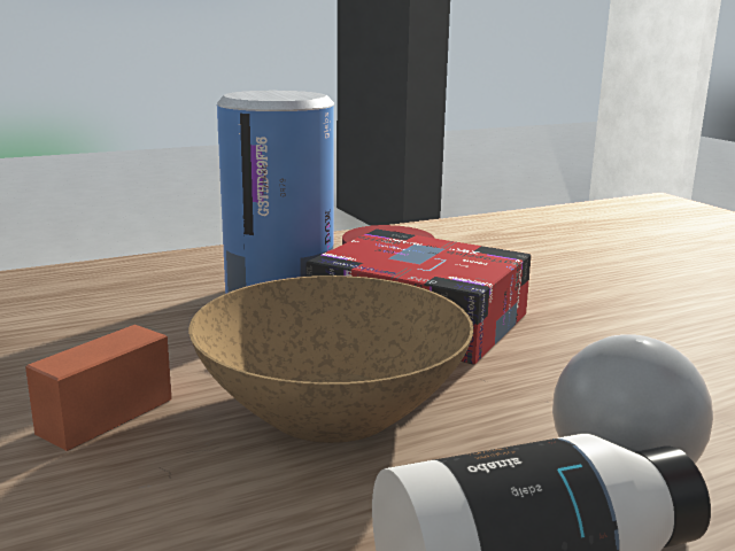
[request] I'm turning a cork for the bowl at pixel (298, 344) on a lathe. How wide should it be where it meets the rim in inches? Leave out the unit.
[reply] 4.6
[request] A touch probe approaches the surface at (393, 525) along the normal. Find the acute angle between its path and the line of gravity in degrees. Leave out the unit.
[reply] 90
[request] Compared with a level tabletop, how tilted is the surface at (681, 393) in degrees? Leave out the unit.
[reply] 50
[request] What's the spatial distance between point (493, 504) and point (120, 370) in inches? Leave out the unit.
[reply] 7.1
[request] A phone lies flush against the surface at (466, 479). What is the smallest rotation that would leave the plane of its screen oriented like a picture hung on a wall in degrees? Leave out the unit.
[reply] 80
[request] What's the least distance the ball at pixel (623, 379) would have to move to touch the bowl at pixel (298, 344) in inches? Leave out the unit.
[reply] 1.5
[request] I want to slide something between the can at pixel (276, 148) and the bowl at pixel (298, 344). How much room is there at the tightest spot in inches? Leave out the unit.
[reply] 2.2
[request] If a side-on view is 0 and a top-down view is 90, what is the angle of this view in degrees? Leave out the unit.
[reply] 19
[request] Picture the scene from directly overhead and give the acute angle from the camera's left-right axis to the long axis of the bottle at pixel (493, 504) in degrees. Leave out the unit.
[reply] 19
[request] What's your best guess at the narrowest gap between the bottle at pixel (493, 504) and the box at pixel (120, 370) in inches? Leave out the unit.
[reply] 5.4
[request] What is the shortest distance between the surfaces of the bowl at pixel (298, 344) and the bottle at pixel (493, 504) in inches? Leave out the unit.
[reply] 1.8
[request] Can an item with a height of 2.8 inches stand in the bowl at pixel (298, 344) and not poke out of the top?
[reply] No
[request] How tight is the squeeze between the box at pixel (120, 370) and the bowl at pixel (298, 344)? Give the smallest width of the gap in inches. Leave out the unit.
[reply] 0.6
